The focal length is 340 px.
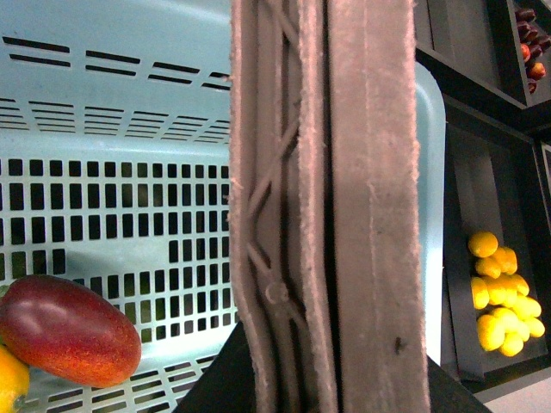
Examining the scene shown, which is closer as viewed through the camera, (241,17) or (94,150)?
(241,17)

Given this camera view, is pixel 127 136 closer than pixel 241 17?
No

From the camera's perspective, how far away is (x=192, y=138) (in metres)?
0.291

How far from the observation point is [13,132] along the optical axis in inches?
9.78

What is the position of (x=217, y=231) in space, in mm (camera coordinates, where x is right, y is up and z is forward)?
(-57, -19, 338)

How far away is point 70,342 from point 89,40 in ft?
0.616

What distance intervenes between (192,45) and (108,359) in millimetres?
213

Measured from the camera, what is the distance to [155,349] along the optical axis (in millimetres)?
305

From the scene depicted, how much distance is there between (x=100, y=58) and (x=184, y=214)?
18.6cm

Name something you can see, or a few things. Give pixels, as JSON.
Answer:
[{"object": "lemon", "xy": [7, 389]}]

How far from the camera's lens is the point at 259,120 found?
7.3cm

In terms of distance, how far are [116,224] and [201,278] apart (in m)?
0.100

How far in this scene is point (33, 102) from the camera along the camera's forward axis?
18.7 centimetres

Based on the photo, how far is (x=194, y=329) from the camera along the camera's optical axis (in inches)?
12.80

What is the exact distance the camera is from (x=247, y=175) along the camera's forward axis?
0.236 feet

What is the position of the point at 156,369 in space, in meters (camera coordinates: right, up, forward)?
(-0.103, -0.137, 0.295)

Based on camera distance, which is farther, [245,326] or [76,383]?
[76,383]

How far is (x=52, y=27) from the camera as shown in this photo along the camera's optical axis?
0.126m
